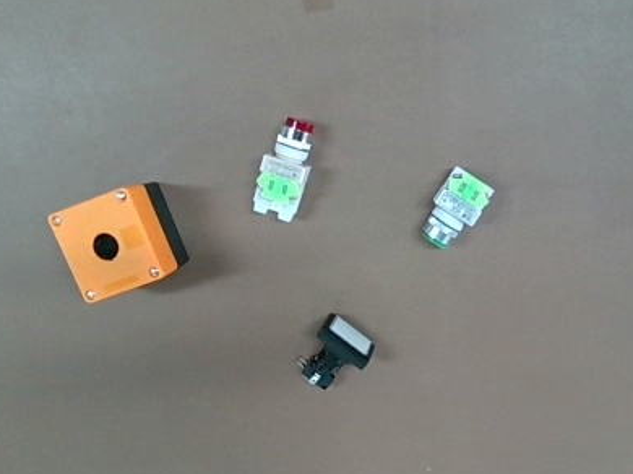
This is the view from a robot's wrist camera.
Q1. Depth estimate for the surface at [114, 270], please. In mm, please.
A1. I'd say 517 mm.

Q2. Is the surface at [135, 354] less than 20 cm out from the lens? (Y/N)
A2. N

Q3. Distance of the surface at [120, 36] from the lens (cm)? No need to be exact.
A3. Close to 55 cm.

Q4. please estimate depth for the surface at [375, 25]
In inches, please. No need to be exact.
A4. It's roughly 20 in from the lens.

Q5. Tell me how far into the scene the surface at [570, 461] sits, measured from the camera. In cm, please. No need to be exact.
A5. Roughly 56 cm.

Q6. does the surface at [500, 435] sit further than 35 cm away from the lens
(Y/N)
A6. Y

